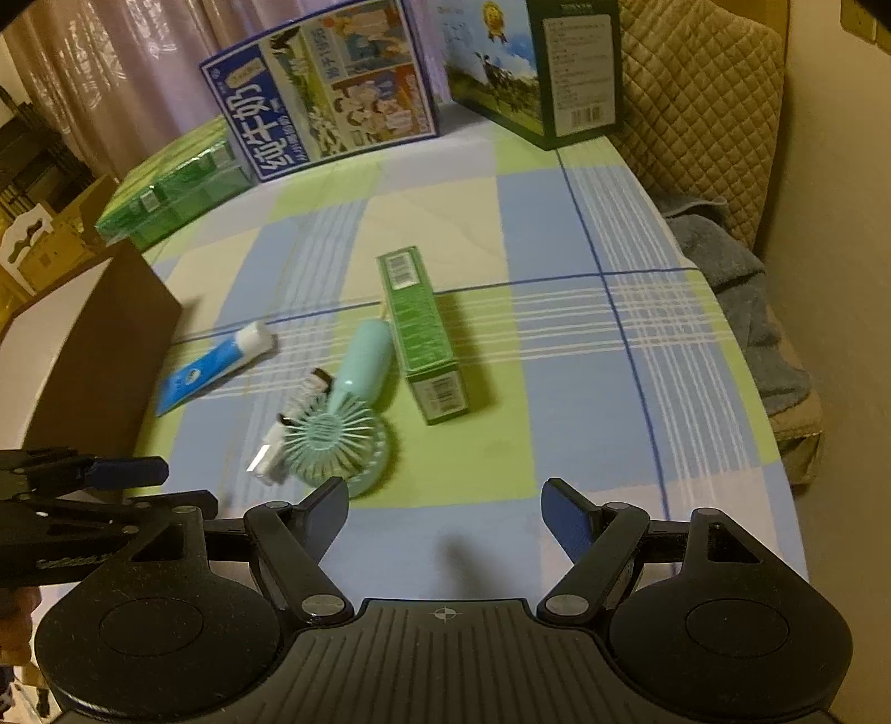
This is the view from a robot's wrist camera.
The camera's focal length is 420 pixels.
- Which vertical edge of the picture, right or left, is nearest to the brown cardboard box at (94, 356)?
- Left.
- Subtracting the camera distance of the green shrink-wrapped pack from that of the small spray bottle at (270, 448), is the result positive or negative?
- Negative.
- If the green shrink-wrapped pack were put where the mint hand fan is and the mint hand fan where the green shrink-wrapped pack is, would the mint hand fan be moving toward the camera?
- No.
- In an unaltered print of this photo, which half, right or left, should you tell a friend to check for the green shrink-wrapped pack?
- Left.
